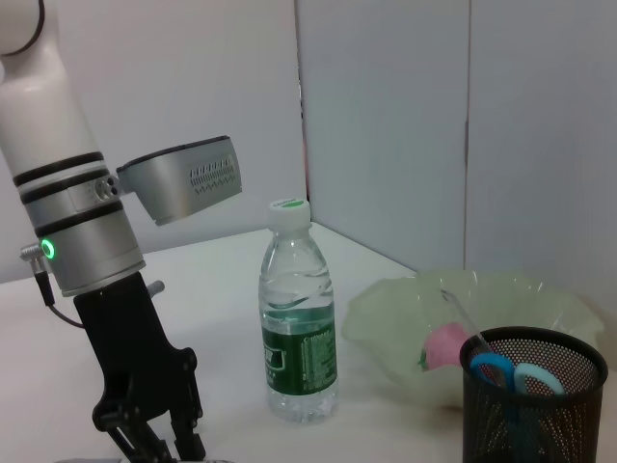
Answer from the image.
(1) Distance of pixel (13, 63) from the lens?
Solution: roughly 34.4 cm
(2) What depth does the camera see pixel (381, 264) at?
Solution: roughly 79.3 cm
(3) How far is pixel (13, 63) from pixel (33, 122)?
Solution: roughly 3.7 cm
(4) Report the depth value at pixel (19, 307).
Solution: roughly 73.0 cm
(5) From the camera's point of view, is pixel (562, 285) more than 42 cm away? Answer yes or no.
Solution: yes
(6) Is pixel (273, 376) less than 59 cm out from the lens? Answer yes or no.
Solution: yes
